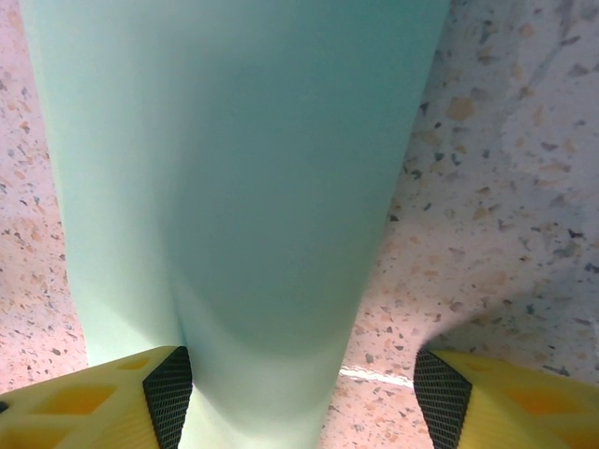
What depth would a depth sensor at the camera report for pixel (552, 179)? -> 6.5cm
depth from camera for pixel (111, 76) -> 7.4cm
How far away does pixel (244, 98) sit from the point where this was shot? -> 6.6cm
Estimate the true distance between pixel (111, 76) and pixel (244, 98). -> 3.1cm
What is the depth value of pixel (39, 127)? -> 9.3cm
I'd like the distance from the camera to pixel (302, 282). -> 8.0cm
